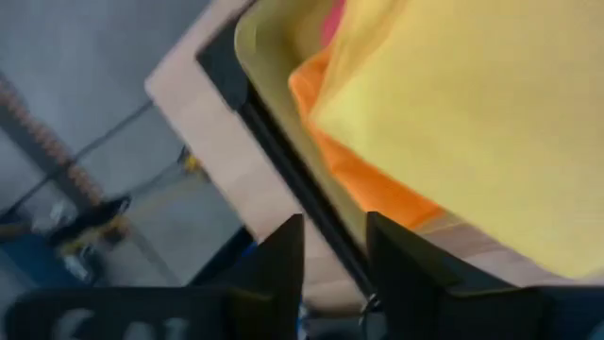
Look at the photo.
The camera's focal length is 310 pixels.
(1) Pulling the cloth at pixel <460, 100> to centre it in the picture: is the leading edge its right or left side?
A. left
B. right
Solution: A.
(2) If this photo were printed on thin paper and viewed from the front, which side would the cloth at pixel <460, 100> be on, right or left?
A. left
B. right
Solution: B.
